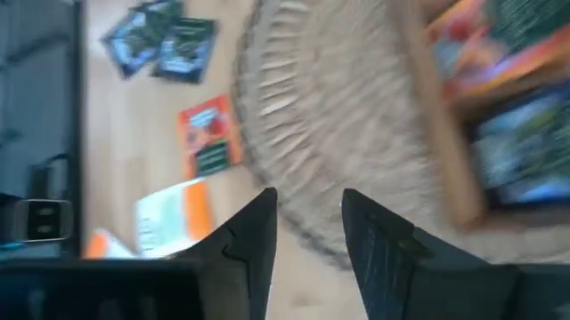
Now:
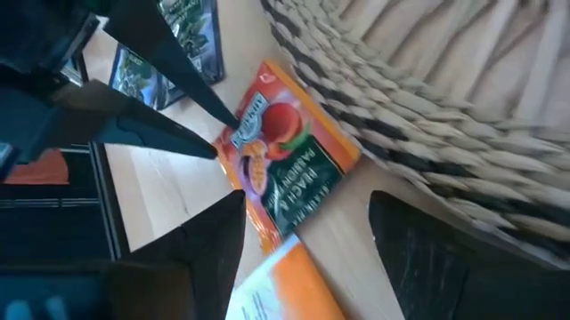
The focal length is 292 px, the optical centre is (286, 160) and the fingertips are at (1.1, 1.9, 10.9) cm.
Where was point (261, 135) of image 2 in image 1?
[206, 129]
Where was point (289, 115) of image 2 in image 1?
[223, 128]
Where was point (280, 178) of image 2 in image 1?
[207, 150]
